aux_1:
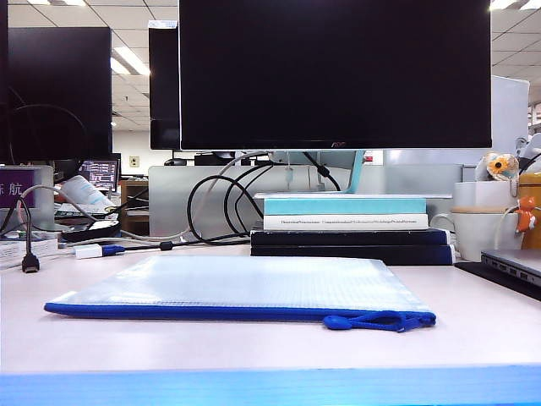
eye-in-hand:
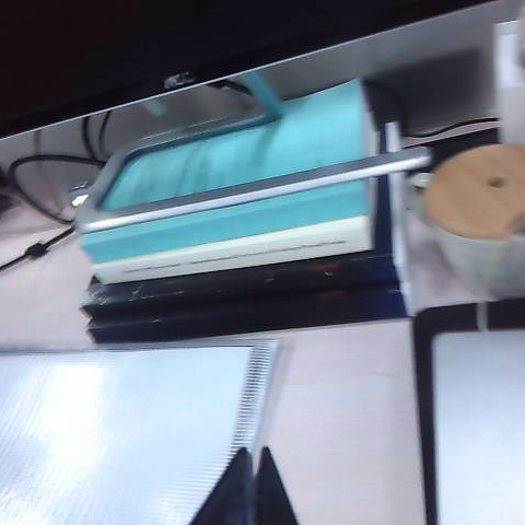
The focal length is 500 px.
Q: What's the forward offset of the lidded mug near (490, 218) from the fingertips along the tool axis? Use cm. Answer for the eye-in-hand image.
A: 23.9cm from the fingertips.
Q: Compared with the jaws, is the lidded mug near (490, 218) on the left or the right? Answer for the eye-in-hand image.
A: Right for the lidded mug near (490, 218).
